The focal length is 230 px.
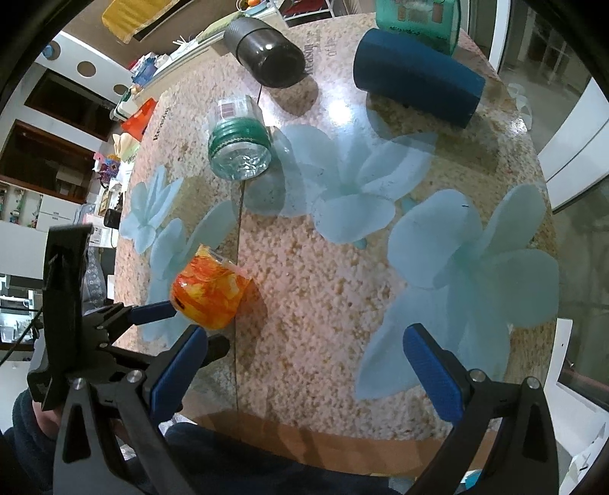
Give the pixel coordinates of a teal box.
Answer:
(416, 18)

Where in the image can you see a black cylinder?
(269, 56)

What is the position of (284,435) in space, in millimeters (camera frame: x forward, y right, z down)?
(197, -24, 189)

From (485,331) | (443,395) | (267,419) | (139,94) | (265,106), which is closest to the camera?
(443,395)

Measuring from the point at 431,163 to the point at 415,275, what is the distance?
0.104 meters

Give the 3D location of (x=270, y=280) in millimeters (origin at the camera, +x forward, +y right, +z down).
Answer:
(222, -35, 20)

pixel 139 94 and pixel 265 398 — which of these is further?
pixel 139 94

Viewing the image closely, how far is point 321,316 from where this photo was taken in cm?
20.0

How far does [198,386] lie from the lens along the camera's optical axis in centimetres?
24.4

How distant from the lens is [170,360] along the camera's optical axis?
7.7 centimetres

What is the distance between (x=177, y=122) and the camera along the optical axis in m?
0.331

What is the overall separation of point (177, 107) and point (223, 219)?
1.057ft

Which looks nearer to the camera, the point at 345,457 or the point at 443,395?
the point at 443,395

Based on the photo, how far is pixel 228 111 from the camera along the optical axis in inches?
7.57

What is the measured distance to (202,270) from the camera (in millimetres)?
181

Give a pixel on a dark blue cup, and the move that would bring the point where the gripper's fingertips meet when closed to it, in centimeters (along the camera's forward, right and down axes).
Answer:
(416, 87), offset (1.7, 9.5, -18.6)

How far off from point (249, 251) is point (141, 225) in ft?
0.794

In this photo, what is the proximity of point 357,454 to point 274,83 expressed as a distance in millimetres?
427

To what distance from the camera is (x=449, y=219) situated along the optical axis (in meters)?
0.170

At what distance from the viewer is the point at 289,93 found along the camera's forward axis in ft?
0.804

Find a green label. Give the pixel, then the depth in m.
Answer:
(238, 131), 0.184 m
